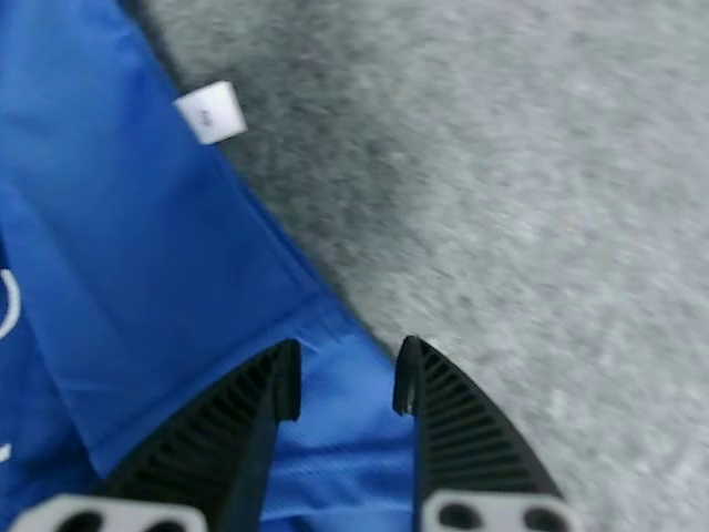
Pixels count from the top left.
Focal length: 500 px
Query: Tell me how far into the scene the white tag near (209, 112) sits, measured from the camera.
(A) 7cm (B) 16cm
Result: (B) 16cm
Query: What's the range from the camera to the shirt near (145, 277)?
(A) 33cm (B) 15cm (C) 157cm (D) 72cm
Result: (B) 15cm
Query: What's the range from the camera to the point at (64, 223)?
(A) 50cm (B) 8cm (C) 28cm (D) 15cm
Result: (D) 15cm
